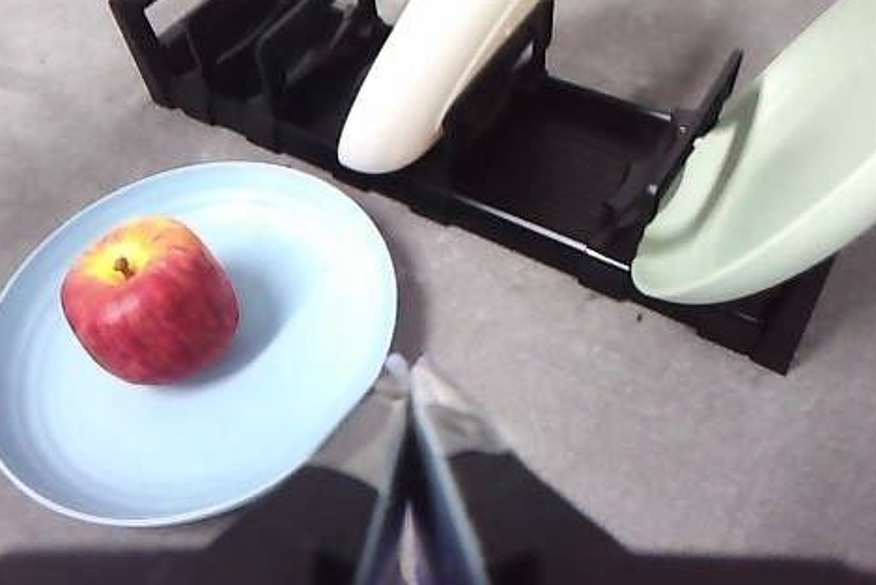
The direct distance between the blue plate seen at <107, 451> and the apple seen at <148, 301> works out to 8.1 centimetres.
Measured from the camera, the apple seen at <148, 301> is 34.8 centimetres away.
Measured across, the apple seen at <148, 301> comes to 6.5 centimetres.
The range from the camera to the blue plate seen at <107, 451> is 37.8 centimetres.
